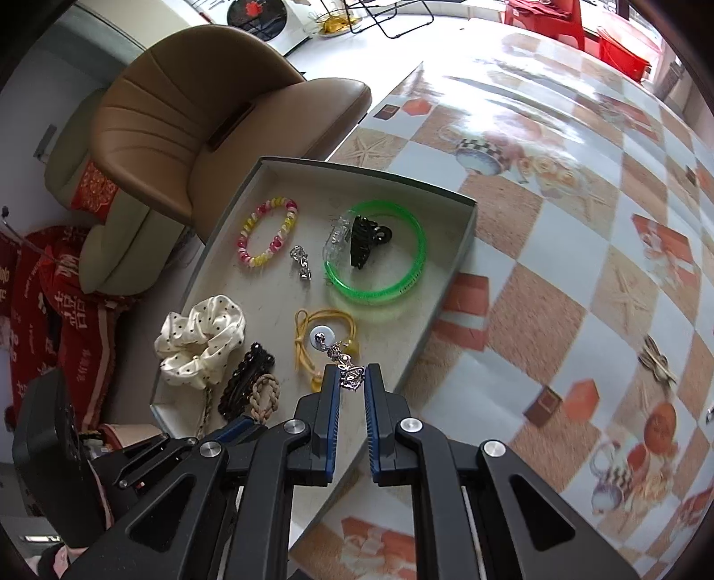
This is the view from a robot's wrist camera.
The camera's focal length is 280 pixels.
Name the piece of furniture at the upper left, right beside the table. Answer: a brown chair
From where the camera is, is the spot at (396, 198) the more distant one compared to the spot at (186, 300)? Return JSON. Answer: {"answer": false}
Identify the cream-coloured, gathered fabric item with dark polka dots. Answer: It is a hair scrunchie.
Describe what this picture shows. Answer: A robot gripper reaches over a shallow box of bracelets, hair ties and small trinkets beside a table with a checkered, seashell-patterned cover.
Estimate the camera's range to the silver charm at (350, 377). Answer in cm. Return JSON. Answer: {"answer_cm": 12.8}
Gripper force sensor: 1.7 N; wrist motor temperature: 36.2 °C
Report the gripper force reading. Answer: The gripper force reading is 1.7 N.
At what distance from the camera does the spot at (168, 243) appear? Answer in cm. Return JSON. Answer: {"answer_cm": 104.6}
